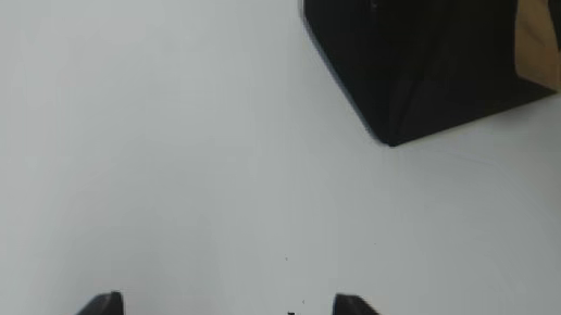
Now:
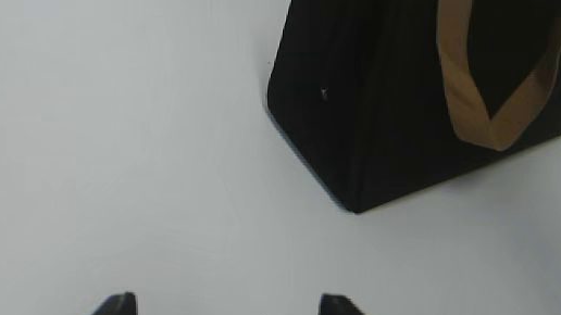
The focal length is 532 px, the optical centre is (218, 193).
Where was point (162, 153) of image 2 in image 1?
[186, 66]
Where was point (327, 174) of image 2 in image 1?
[365, 102]
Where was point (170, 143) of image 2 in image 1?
[195, 54]
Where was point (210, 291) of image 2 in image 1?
[231, 225]
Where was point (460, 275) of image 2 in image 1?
[495, 222]
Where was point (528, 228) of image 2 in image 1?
out of view
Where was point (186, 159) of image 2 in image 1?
[212, 74]
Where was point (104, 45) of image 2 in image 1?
out of view
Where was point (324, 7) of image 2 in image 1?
out of view
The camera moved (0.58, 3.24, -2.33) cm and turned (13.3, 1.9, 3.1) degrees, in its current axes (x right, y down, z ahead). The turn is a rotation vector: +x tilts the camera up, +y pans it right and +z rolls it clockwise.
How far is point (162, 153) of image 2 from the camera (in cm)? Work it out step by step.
Match in image 1: (186, 66)
Lens distortion: small
Without the rotation = (186, 66) rotated by (-13.3, -1.9, -3.1) degrees = (166, 194)
Disparity in y = 194 − 153 = 41 px
Pixels from centre = 194 − 193 = 1 px
Depth = (focal length × move down − pixels from centre × move ahead) ÷ disparity = (532 × 3.24 − 1 × (-2.33)) ÷ 41 = (1723.68 − (-2.33)) ÷ 41 = 1726.01 ÷ 41 = 42.1 cm
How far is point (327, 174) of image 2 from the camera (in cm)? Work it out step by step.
Match in image 1: (365, 102)
Lens distortion: small
Without the rotation = (365, 102) rotated by (-13.3, -1.9, -3.1) degrees = (343, 219)
Disparity in y = 219 − 174 = 45 px
Pixels from centre = 219 − 193 = 26 px
Depth = (focal length × move down − pixels from centre × move ahead) ÷ disparity = (532 × 3.24 − 26 × (-2.33)) ÷ 45 = (1723.68 − (-60.58)) ÷ 45 = 1784.26 ÷ 45 = 39.7 cm
